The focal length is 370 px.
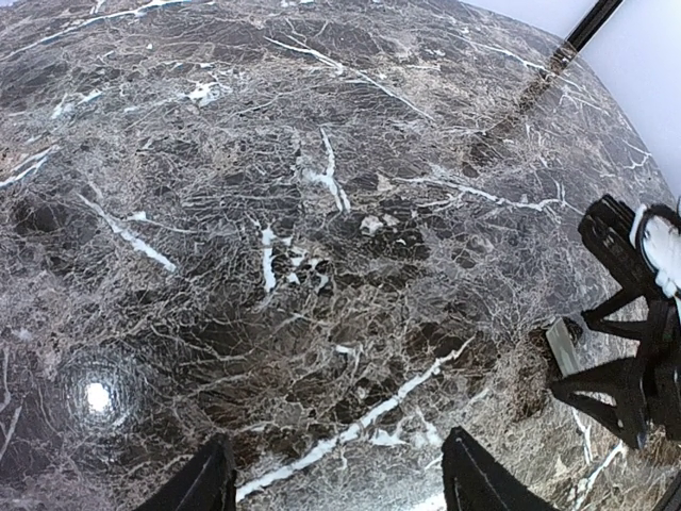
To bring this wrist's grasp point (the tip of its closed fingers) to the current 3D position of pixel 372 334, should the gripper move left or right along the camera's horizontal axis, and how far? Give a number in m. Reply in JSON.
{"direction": "right", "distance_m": 0.021}

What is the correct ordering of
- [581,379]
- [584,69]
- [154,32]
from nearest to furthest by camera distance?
[581,379]
[154,32]
[584,69]

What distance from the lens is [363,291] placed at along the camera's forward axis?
0.213 metres

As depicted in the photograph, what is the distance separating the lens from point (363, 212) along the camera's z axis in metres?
0.235

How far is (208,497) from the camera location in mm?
60

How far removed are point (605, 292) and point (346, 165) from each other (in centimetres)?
26.6

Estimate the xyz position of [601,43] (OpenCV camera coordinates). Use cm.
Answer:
(58.6, -46.4, 54.4)

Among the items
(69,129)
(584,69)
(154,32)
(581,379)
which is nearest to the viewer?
(581,379)

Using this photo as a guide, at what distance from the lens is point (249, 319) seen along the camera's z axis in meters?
0.189

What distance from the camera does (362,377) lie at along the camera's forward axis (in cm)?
19.2

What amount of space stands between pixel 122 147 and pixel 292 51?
0.170 metres

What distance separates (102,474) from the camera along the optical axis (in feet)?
0.445

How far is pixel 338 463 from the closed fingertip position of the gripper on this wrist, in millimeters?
94

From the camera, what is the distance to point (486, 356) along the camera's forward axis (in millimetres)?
217

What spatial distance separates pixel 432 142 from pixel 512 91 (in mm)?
185

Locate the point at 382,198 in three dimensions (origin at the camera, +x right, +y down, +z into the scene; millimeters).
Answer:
(34, -40, 244)

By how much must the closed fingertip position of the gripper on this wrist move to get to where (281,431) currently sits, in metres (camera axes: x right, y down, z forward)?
(-0.028, 0.034, 0.078)

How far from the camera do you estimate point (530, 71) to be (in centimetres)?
40.8

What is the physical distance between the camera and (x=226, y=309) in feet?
0.618

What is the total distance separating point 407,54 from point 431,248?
222 millimetres

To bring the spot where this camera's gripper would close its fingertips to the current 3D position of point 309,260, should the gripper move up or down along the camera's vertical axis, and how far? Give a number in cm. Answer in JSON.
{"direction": "up", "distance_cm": 5.2}

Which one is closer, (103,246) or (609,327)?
(103,246)

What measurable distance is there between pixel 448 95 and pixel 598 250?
8.82 inches

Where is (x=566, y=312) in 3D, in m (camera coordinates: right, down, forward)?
(0.189, 0.045, 0.250)

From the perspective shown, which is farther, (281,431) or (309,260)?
(309,260)

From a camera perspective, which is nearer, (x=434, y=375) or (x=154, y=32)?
(x=434, y=375)

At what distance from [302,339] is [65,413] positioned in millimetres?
137
